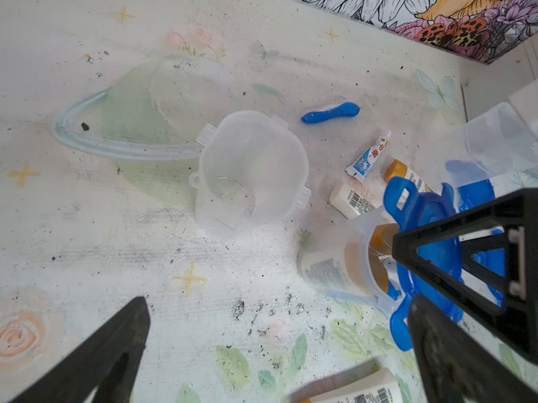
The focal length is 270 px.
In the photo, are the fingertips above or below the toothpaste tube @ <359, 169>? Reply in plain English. The fingertips appear below the toothpaste tube @ <359, 169> in the photo.
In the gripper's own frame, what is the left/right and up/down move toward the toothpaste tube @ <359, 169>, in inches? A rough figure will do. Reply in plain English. The sideways and vertical offset from the gripper's axis to the toothpaste tube @ <359, 169> is 4 inches to the right and 4 inches down.
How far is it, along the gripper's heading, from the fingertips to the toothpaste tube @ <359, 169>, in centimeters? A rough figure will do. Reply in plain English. Counting only the direction the gripper points, the toothpaste tube @ <359, 169> is ahead of the jaw tips by 27 centimeters.
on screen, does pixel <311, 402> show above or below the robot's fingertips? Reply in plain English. In the image, pixel <311, 402> is below the robot's fingertips.
